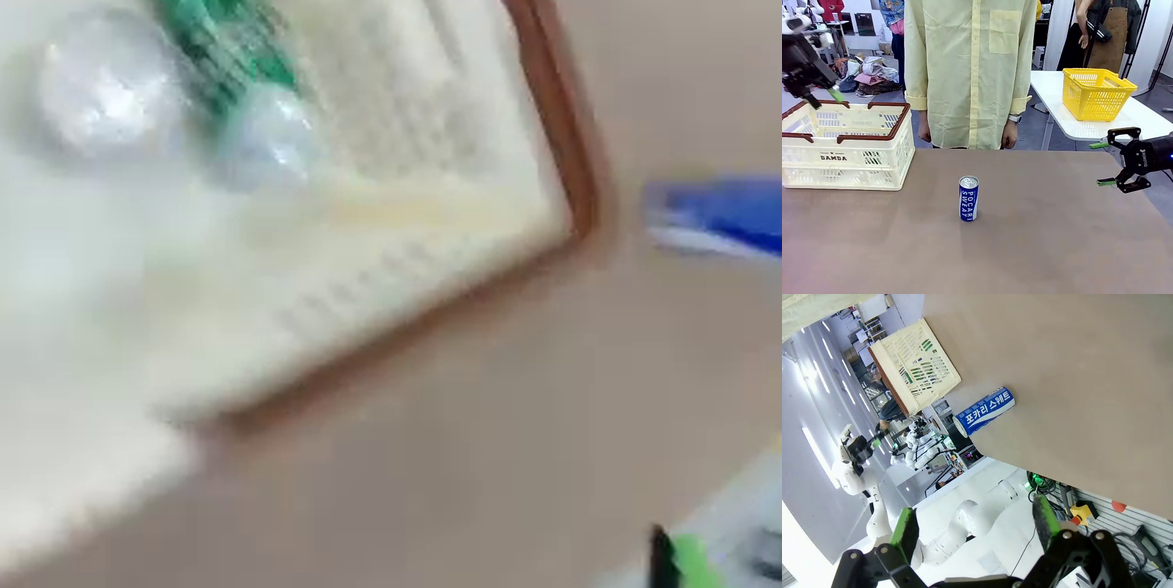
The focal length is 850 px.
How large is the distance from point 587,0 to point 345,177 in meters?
0.225

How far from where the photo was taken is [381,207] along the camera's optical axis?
1.305ft

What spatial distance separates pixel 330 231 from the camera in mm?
422

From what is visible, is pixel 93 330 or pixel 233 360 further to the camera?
pixel 93 330

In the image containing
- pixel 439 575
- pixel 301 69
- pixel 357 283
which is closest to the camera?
pixel 357 283

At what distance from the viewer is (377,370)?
0.812 feet

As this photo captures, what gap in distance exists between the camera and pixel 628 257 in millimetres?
560

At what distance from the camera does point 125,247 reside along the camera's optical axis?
15.91 inches

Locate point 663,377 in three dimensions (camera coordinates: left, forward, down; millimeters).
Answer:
(-196, 590, 58)

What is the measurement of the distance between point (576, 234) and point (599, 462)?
1.096 ft

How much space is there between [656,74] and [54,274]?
0.406 metres

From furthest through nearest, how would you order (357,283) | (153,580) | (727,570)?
(727,570) > (153,580) > (357,283)

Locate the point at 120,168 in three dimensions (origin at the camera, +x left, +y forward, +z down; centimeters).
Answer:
(13.1, 39.9, -6.3)

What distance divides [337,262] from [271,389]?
12.4 centimetres

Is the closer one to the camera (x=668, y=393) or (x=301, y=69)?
(x=301, y=69)

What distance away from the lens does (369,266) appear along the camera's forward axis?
32.4cm

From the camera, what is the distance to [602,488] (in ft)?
1.885

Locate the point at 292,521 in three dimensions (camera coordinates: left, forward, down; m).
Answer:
(0.056, 0.465, 0.127)

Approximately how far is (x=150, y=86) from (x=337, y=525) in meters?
0.264

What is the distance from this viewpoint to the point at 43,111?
373 millimetres

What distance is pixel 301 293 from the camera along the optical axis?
329 millimetres

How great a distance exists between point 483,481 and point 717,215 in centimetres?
22.4

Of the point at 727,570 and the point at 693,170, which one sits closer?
the point at 693,170
